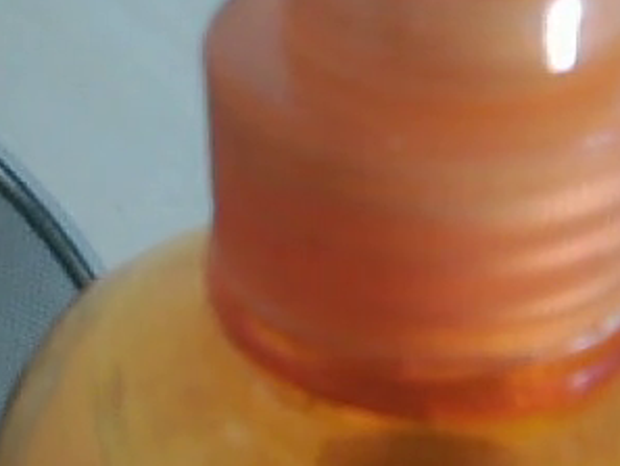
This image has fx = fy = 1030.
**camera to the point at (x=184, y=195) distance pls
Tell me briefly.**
About 34 cm from the camera.

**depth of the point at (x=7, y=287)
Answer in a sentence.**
Its depth is about 22 cm.

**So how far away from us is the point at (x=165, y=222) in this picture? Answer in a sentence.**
I'd say 33 cm.

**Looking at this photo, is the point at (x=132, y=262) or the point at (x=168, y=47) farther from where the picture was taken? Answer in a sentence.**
The point at (x=168, y=47) sits farther back.

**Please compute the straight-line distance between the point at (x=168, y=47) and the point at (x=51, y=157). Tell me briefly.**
~7 cm

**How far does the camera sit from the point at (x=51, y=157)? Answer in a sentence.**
I'd say 32 cm.

